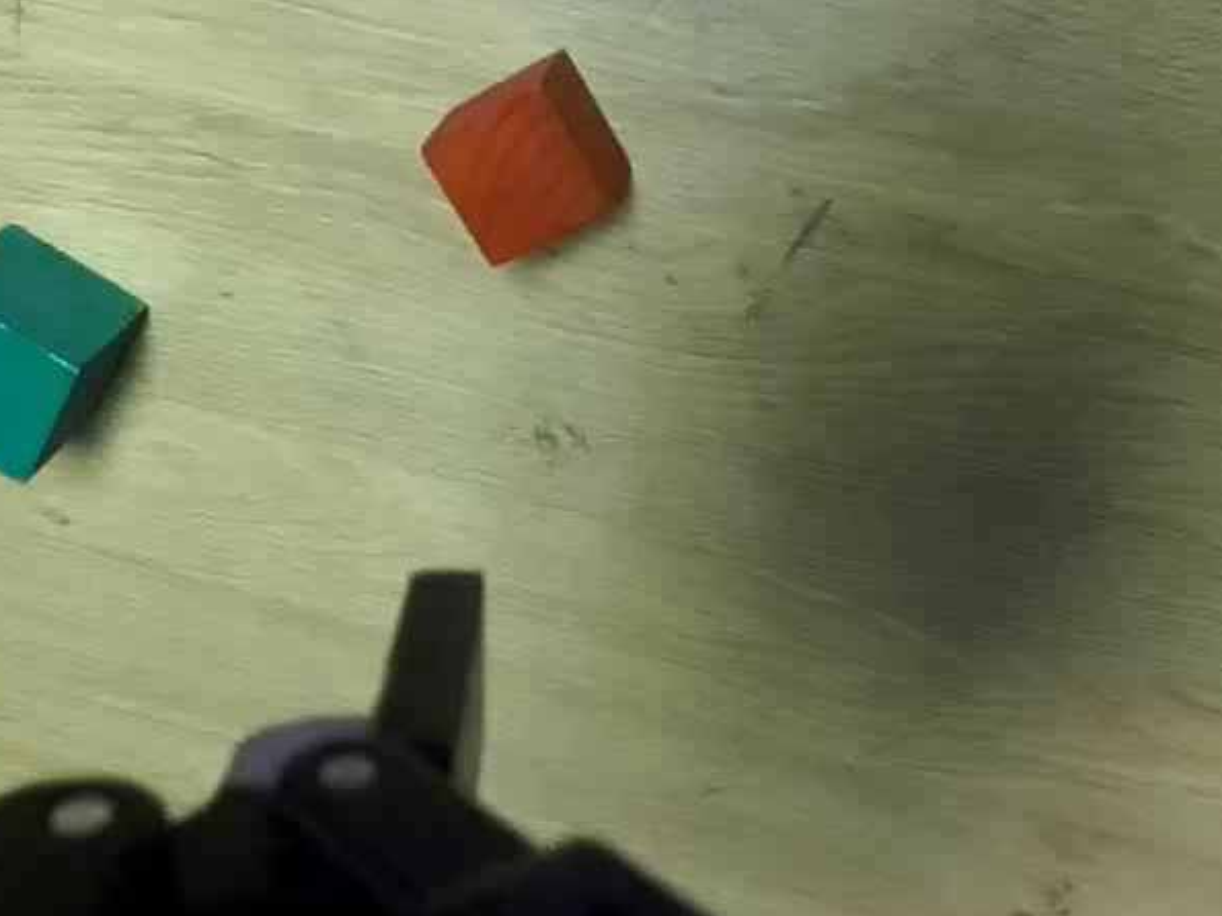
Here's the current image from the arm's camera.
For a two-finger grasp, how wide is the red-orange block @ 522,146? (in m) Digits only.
0.048
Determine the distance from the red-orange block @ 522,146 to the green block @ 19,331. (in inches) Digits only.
6.4
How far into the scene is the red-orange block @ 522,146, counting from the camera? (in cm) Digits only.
39.8
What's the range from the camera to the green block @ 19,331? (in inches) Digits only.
17.4
